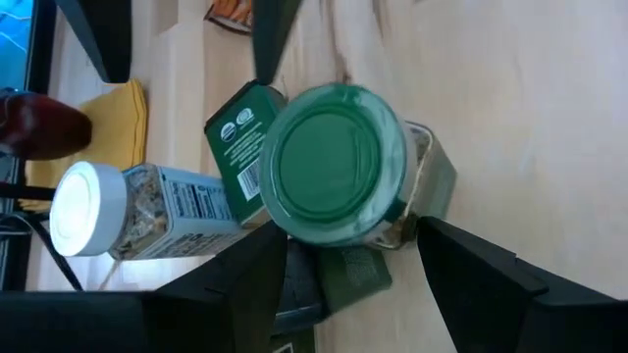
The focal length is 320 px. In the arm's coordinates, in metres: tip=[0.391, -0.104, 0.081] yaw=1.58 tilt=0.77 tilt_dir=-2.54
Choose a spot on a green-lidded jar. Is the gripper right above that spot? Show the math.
Green-lidded jar: at (339, 157)
Where the gripper would land: (346, 235)
Error right in the image ~ 0.012 m (as if seen from straight overhead; perspective puts the point's pixel left of the landing spot)
Error up in the image ~ 0.018 m
Image right, in the arm's axes = (cos(yaw), sin(yaw)) = (cos(1.58), sin(1.58)) = (-0.009, 1.000)
Image up, in the arm's axes = (-sin(yaw), cos(yaw)) = (-1.000, -0.009)
Move = error right * image right + error up * image up = 0.012 * (-0.009, 1.000) + 0.018 * (-1.000, -0.009) = (-0.018, 0.012) m
Target = tip + move = (0.391, -0.104) + (-0.018, 0.012) = (0.373, -0.092) m
Distance to move = sqrt((-0.018)**2 + 0.012**2) = 0.022 m
Lined up (within 0.02 m)? 0.022 >= 0.02, so no
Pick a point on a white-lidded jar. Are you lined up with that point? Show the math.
White-lidded jar: at (144, 212)
Where the gripper would land: (346, 235)
Error right in the image ~ -0.103 m
Error up in the image ~ 0.016 m
Image right, in the arm's axes = (cos(yaw), sin(yaw)) = (cos(1.58), sin(1.58)) = (-0.009, 1.000)
Image up, in the arm's axes = (-sin(yaw), cos(yaw)) = (-1.000, -0.009)
Move = error right * image right + error up * image up = -0.103 * (-0.009, 1.000) + 0.016 * (-1.000, -0.009) = (-0.015, -0.103) m
Target = tip + move = (0.391, -0.104) + (-0.015, -0.103) = (0.376, -0.207) m
Distance to move = sqrt((-0.015)**2 + (-0.103)**2) = 0.104 m
Lined up (within 0.02 m)? 0.104 >= 0.02, so no
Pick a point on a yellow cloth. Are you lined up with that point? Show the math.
Yellow cloth: at (114, 111)
Where the gripper would land: (346, 235)
Error right in the image ~ -0.287 m
Error up in the image ~ 0.149 m
Image right, in the arm's axes = (cos(yaw), sin(yaw)) = (cos(1.58), sin(1.58)) = (-0.009, 1.000)
Image up, in the arm's axes = (-sin(yaw), cos(yaw)) = (-1.000, -0.009)
Move = error right * image right + error up * image up = -0.287 * (-0.009, 1.000) + 0.149 * (-1.000, -0.009) = (-0.146, -0.288) m
Target = tip + move = (0.391, -0.104) + (-0.146, -0.288) = (0.245, -0.392) m
Distance to move = sqrt((-0.146)**2 + (-0.288)**2) = 0.323 m
Lined up (within 0.02 m)? 0.323 >= 0.02, so no
